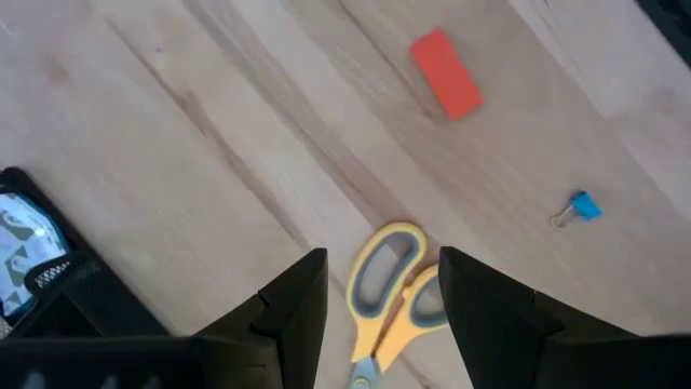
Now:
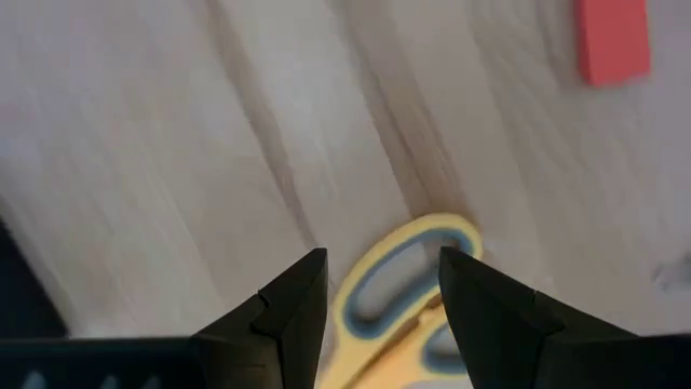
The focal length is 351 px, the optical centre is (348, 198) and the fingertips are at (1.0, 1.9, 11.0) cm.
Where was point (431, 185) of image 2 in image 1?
[380, 207]
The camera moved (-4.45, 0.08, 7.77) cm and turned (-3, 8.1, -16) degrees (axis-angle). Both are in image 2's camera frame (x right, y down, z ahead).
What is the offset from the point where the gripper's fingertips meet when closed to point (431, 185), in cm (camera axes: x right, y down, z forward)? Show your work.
Same point in image 1: (380, 207)
Lens distortion: small
Without the rotation = (380, 207) rotated by (3, -8.1, 16) degrees = (330, 190)
Disparity in x = 330 − 431 = -101 px
Pixels from centre = 330 − 348 = -18 px
Depth = (focal length × move right − pixels from centre × move ahead) ÷ disparity = (351 × (-4.45) − (-18) × 7.77) ÷ (-101) = (-1561.95 − (-139.86)) ÷ (-101) = -1422.09 ÷ (-101) = 14.1 cm
Right of the camera = (x − centre x) × depth ÷ focal length = (431 − 348) × 14.1 ÷ 351 = 3.3 cm
Down from the camera = (y − centre y) × depth ÷ focal length = (185 − 198) × 14.1 ÷ 351 = -0.5 cm
Offset = (right, down, depth) − fingertips = (3.3, -0.5, 14.1) − (1.0, 1.9, 11.0) = (2.3, -2.4, 3.1) cm
Would the fingertips close on that exact spot? no
